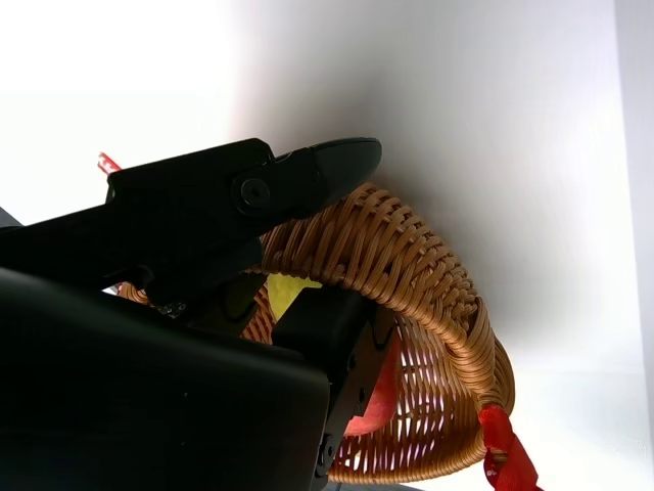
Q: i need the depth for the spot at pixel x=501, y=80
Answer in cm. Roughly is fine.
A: 13 cm
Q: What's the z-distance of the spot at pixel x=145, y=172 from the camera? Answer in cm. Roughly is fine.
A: 7 cm
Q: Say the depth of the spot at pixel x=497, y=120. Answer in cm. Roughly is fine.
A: 14 cm
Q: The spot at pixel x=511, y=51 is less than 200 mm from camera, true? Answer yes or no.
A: Yes
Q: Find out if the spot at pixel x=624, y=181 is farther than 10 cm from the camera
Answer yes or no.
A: Yes
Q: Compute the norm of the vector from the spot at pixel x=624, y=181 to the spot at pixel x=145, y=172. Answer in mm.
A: 149 mm
